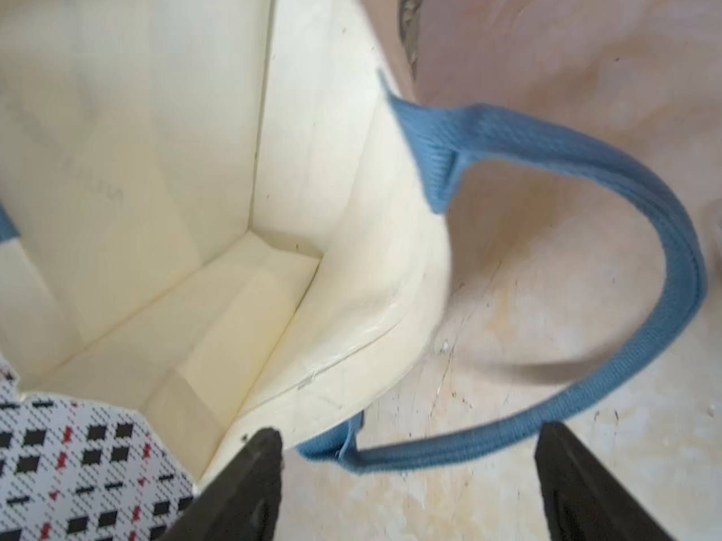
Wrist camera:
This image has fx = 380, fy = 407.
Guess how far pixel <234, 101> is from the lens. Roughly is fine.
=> approximately 26 cm
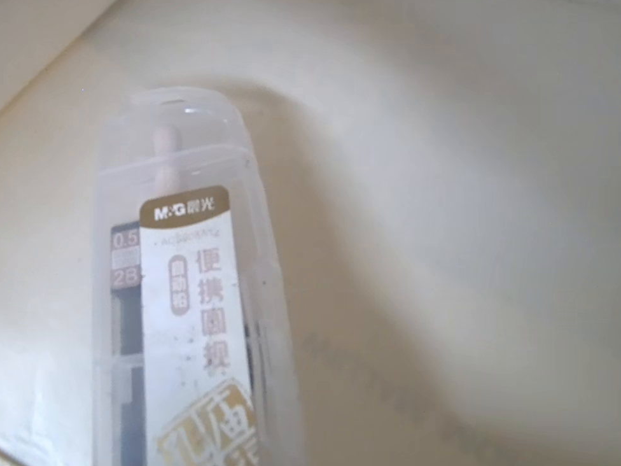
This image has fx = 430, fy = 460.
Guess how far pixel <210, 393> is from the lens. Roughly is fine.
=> approximately 8 cm
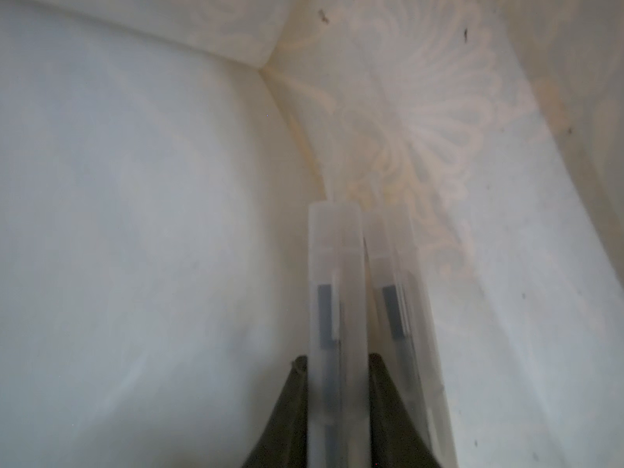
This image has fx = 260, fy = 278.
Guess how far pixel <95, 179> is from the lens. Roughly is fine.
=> approximately 8 cm
